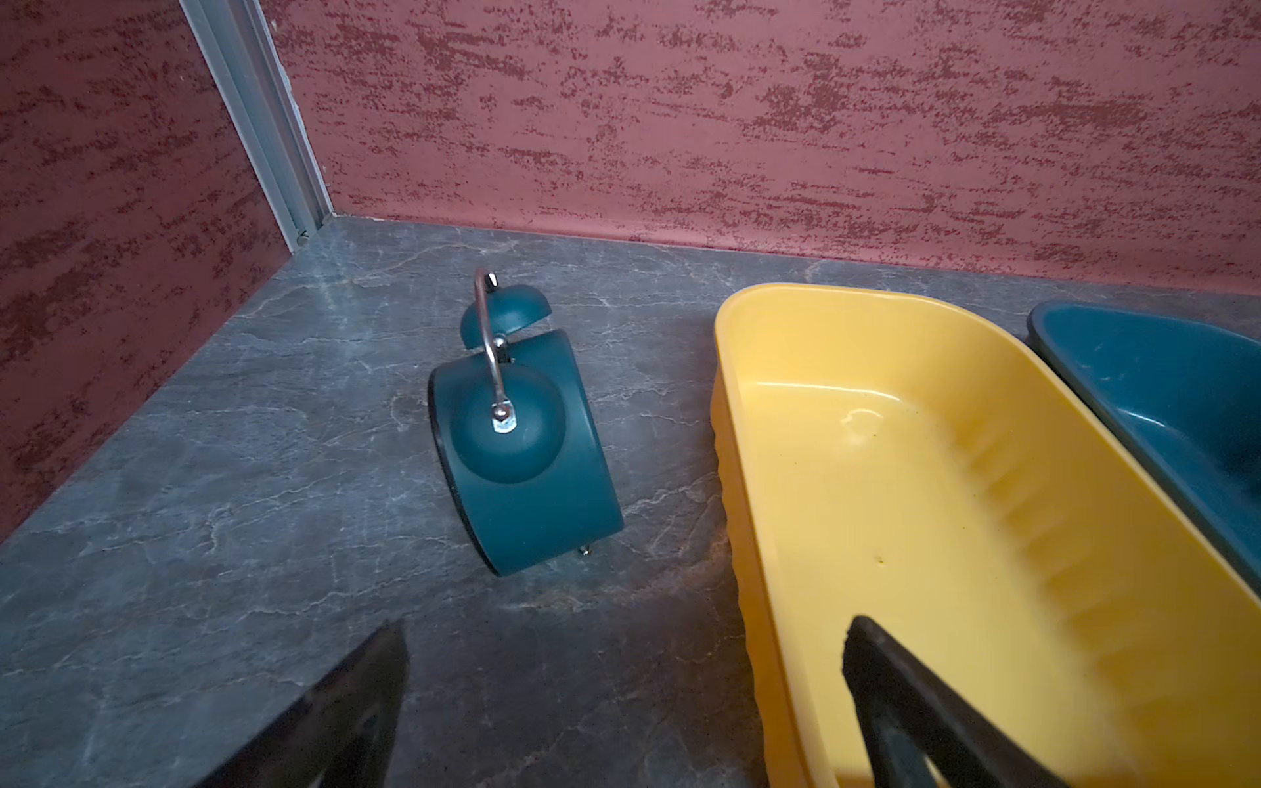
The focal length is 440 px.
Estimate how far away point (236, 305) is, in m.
0.357
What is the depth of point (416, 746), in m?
0.151
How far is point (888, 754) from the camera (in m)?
0.081
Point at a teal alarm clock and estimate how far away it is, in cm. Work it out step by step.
Position in the image: (526, 444)
Opposite edges: (434, 441), (586, 395)
Size in the image = sqrt((586 - 434)^2 + (441 - 395)^2) = 159 px
True size: about 5.2 cm
Depth = focal length * true size / size in the image = 440 * 5.2 / 159 = 14.4 cm
